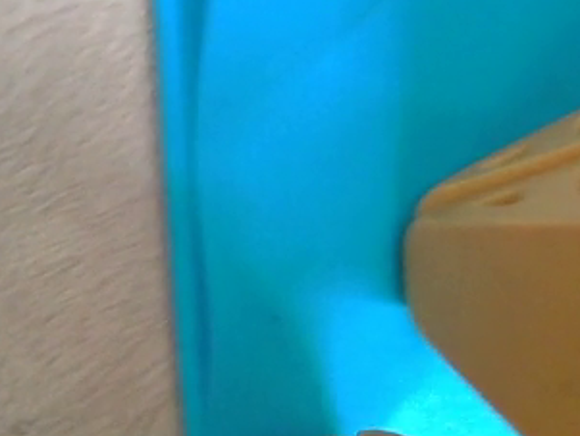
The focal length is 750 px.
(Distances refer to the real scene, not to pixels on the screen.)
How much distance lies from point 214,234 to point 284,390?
0.023 m

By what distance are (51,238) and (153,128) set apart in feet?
0.046

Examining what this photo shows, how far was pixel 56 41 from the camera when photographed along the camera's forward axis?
0.067 m

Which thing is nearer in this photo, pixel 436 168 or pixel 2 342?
pixel 2 342

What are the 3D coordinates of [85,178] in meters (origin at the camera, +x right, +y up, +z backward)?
(-0.019, 0.004, -0.072)

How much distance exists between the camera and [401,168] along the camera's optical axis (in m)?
0.092

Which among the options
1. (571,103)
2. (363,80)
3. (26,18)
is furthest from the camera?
(571,103)

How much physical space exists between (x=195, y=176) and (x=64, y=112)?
0.015 m

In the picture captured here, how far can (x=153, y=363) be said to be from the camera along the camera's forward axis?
0.081 m

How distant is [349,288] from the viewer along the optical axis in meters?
0.093

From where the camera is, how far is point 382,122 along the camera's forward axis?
0.290ft

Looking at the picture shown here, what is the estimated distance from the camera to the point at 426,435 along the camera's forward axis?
0.353 ft

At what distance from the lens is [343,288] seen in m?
0.092

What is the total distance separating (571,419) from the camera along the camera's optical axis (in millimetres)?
74

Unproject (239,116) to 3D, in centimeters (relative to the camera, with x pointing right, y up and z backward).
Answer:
(-0.5, 1.1, -7.8)

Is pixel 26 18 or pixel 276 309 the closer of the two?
pixel 26 18

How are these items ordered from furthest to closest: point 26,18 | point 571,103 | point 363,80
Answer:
point 571,103
point 363,80
point 26,18

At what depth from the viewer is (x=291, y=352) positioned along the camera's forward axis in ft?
0.296

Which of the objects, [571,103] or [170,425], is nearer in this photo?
[170,425]

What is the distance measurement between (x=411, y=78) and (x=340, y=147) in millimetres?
13

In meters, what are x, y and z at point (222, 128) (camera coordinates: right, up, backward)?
(-0.007, 0.009, -0.078)

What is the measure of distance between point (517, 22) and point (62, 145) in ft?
0.197

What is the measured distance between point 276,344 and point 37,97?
3.9 centimetres
